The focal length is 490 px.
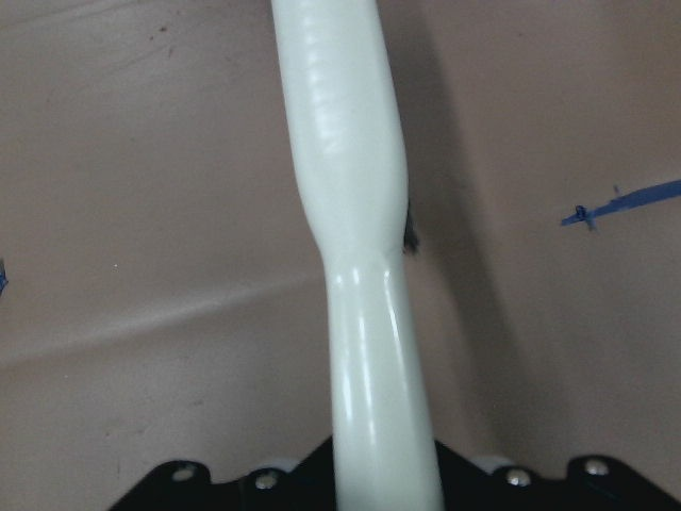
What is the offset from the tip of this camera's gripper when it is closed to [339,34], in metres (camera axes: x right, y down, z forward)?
(-0.013, -0.130, 0.000)

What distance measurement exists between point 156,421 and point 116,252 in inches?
4.24

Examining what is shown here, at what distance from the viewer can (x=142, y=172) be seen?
12.82 inches

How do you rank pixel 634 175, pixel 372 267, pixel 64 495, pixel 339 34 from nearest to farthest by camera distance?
pixel 372 267
pixel 339 34
pixel 64 495
pixel 634 175

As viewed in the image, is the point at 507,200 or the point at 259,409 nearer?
the point at 259,409

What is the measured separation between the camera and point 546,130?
317 millimetres

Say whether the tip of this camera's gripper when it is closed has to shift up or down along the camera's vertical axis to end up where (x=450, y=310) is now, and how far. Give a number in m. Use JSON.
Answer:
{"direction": "up", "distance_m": 0.026}

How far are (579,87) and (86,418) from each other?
1.216 ft

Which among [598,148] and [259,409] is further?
[598,148]

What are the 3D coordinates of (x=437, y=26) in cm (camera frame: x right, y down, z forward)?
(6.5, -15.9, 33.9)

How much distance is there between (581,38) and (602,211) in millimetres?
122

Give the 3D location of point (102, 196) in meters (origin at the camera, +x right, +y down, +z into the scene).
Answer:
(-0.158, -0.040, 0.323)

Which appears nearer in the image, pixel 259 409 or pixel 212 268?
pixel 259 409

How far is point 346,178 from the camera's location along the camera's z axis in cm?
14.7

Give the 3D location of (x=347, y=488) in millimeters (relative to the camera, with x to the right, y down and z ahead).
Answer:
(1, 51, 109)

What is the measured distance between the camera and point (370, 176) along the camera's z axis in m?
0.147

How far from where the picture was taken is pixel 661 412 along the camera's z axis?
0.274 m

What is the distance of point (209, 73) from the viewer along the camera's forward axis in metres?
0.340

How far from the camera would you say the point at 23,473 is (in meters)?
0.287

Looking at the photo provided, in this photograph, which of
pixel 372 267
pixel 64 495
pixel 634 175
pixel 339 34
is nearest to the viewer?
pixel 372 267

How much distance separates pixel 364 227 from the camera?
141 millimetres

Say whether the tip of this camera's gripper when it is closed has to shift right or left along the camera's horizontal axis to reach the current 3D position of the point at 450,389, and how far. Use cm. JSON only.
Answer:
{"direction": "right", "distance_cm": 4.9}

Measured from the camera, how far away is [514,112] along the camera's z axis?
32.1 centimetres

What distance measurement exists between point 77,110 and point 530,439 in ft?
1.174

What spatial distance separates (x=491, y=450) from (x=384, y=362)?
0.609 ft

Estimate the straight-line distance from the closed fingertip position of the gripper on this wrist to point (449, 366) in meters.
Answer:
0.136

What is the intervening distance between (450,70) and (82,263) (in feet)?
0.889
